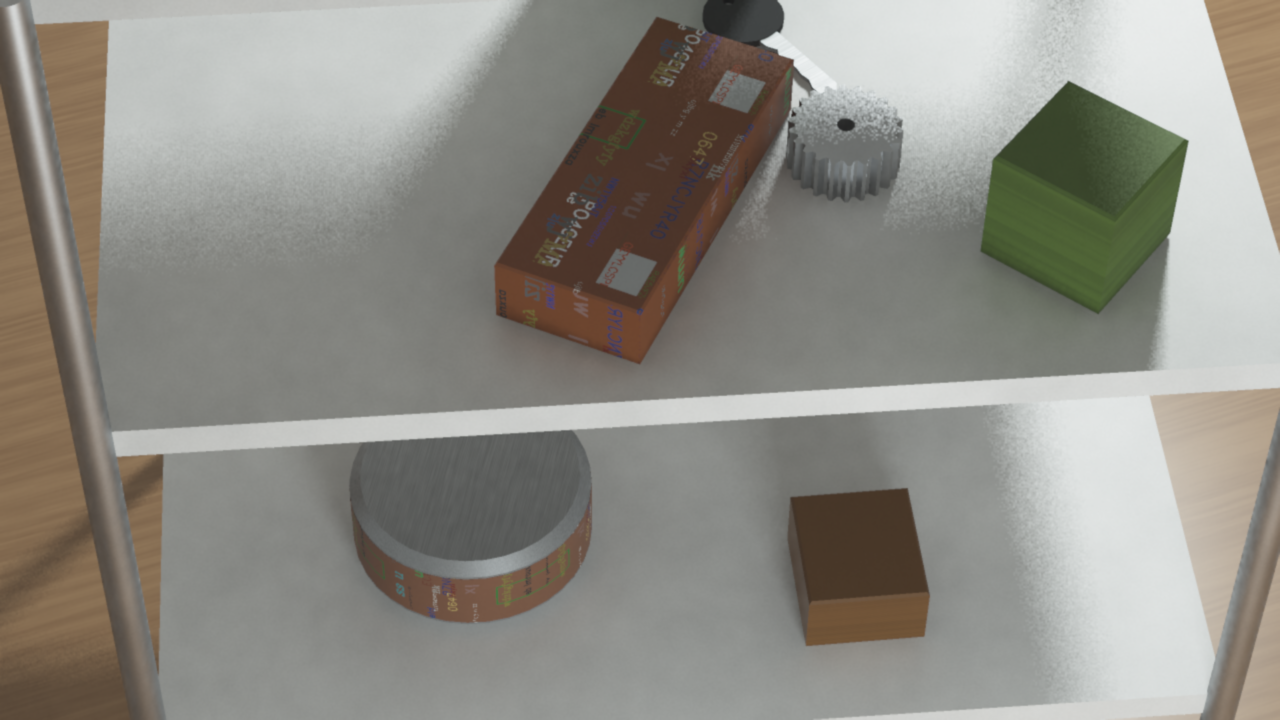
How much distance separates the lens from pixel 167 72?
3.317ft

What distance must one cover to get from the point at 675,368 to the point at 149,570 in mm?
465

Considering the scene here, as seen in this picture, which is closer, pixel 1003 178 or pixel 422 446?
pixel 1003 178

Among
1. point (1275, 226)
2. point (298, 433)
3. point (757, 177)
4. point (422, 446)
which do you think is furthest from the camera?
point (1275, 226)

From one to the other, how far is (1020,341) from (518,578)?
217mm

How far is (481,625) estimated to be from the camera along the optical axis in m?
1.081

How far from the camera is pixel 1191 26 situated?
3.379ft

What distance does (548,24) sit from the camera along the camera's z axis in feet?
3.372

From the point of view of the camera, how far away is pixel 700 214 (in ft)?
3.080

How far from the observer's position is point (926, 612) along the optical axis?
106.8cm

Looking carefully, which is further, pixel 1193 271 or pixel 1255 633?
pixel 1255 633

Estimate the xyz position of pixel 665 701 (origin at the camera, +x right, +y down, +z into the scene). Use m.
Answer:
(0.009, 0.117, 1.061)

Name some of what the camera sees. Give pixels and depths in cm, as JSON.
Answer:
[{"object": "box", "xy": [644, 190], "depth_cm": 94.4}, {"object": "block", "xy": [1083, 196], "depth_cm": 91.8}]

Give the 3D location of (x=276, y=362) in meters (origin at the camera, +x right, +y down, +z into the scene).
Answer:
(-0.109, 0.001, 0.929)

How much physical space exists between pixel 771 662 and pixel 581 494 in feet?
0.289

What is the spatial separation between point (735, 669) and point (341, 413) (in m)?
0.216

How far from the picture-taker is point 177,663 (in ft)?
3.508

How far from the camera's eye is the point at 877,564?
1.068 metres
